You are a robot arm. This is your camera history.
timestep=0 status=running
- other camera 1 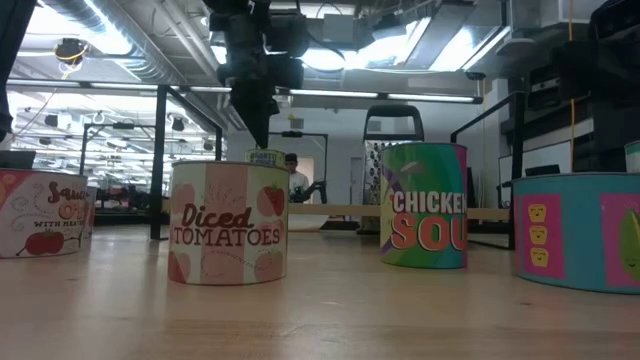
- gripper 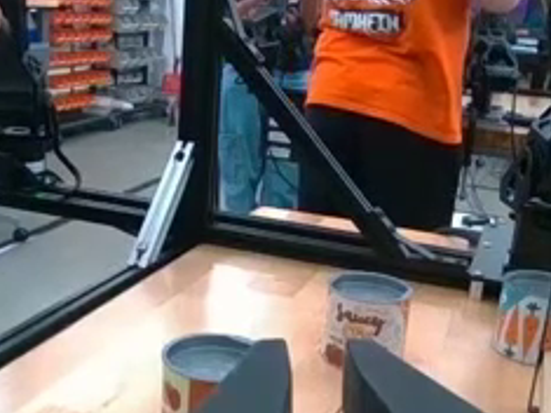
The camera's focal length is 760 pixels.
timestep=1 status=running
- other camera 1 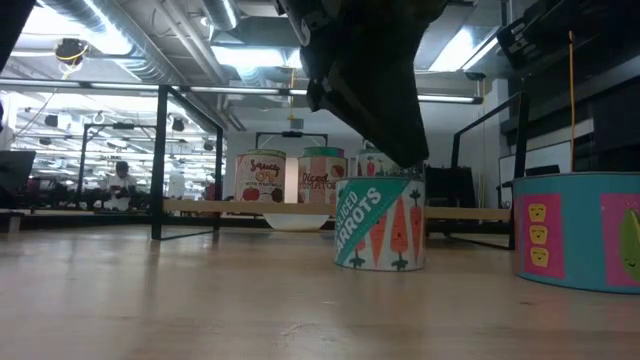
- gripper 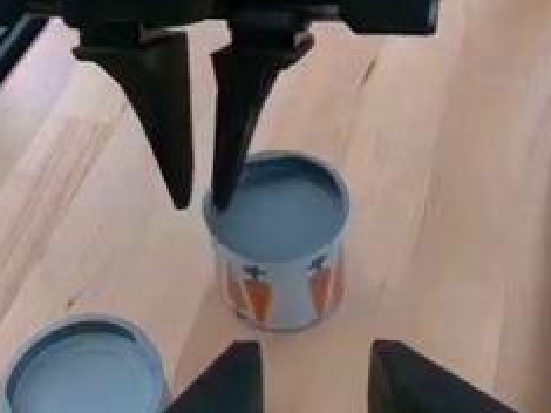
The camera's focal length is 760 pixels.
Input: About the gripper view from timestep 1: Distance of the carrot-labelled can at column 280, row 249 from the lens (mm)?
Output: 323 mm
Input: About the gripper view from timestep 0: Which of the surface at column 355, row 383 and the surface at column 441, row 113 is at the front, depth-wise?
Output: The surface at column 355, row 383
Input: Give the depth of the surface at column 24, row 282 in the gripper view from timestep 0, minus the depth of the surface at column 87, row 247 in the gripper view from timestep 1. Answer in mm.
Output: 2697 mm
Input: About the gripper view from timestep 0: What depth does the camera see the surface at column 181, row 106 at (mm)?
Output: 795 mm
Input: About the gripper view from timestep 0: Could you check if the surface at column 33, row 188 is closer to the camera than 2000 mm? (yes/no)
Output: Yes
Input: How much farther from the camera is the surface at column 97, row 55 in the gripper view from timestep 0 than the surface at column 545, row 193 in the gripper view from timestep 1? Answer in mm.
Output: 4708 mm
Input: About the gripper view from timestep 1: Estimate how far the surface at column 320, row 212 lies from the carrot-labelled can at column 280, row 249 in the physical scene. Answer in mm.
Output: 24 mm
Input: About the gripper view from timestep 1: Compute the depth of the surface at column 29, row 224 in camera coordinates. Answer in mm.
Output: 391 mm
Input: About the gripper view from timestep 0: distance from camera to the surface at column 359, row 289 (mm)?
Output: 588 mm
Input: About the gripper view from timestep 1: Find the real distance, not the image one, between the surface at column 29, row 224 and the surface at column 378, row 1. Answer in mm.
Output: 226 mm
